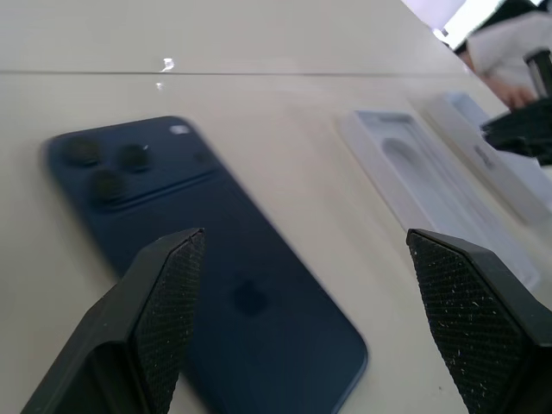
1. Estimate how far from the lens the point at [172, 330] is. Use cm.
7.4
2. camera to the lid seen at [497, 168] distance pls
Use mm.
392
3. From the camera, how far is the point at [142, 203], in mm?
152
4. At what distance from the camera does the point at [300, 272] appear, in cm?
18.2
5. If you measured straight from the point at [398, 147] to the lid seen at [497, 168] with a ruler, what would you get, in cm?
14.7
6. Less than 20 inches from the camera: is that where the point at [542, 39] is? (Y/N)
N
